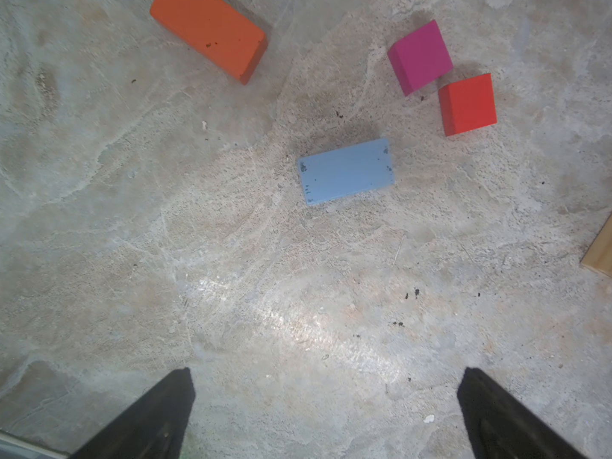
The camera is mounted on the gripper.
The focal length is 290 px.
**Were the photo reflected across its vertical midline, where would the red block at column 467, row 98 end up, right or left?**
left

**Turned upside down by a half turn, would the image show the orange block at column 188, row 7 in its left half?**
no

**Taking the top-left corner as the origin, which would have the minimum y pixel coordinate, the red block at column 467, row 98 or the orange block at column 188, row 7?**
the orange block

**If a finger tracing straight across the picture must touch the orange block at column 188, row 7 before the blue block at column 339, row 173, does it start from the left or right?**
left

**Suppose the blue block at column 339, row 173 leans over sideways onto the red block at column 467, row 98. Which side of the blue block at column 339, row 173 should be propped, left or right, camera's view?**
right

